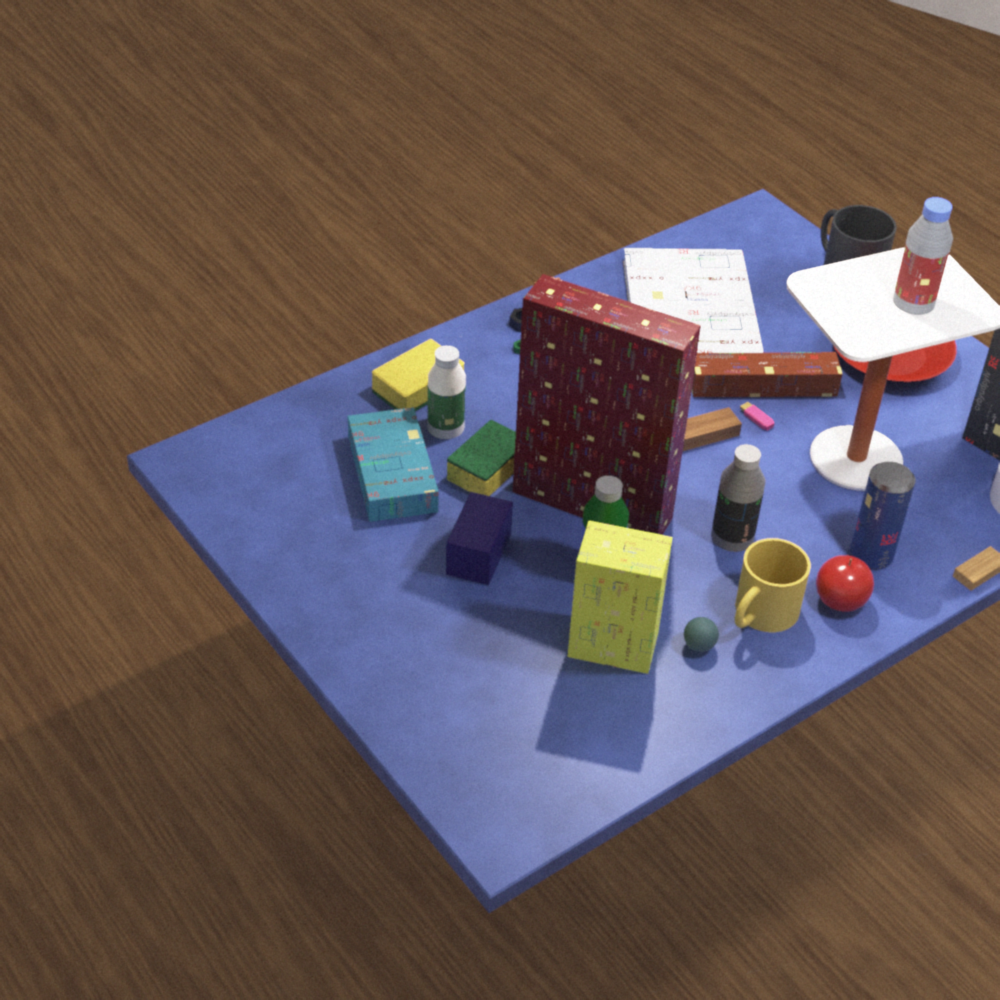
Give the depth of the book seen at <697, 293> relative to the camera. Roughly is fine. Tell me briefly.
Looks like 2.4 m.

Looking at this photo, is the box seen at <601, 401> or the surface at <838, 223> farther from where the picture was taken? Tell me briefly.
My answer is the surface at <838, 223>.

Which has more distance from the camera: the block seen at <711, 428> or the surface at <622, 609>? Tell me briefly.
the block seen at <711, 428>

Estimate the distance from the camera to the sponge seen at <483, 459>. Roughly is fine. Tell me briefly.
Looks like 2.1 m.

Distance of the surface at <757, 436> from the lens? Roughly is fine. Tell me briefly.
The camera is 2.2 m from the surface at <757, 436>.

How long would a straight line from the book seen at <697, 293> to the box seen at <601, 401> be? Roughly is fine. Tell me briefly.
0.5 m or so.

Which one's further back, the surface at <201, 293> or the surface at <661, 522>? Tell me briefly.
The surface at <201, 293> is deeper.

